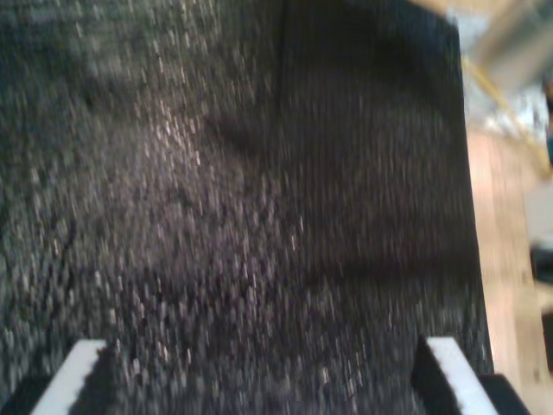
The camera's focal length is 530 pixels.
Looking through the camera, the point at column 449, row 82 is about 55.3 cm away.
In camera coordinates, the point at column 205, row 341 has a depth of 34.1 cm.
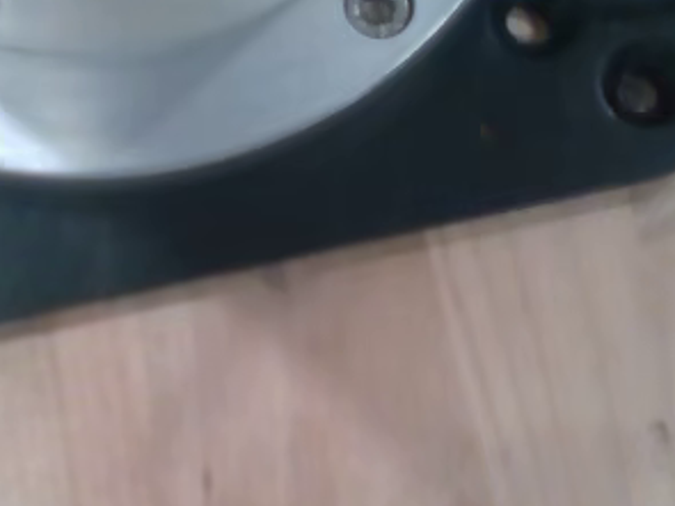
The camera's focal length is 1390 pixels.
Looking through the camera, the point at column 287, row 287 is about 18.7 cm away.
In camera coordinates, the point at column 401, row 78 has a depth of 17.4 cm.
